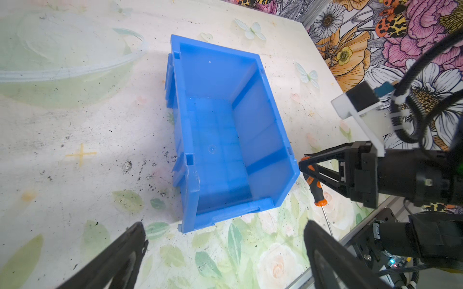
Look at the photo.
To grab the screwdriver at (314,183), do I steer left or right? Right
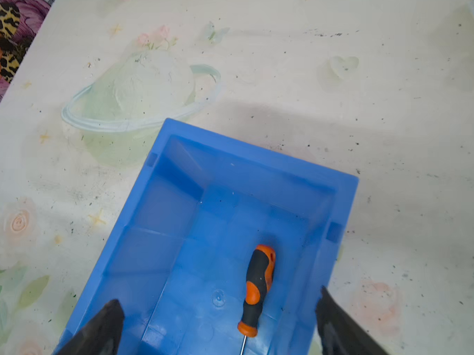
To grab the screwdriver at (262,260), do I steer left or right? Right
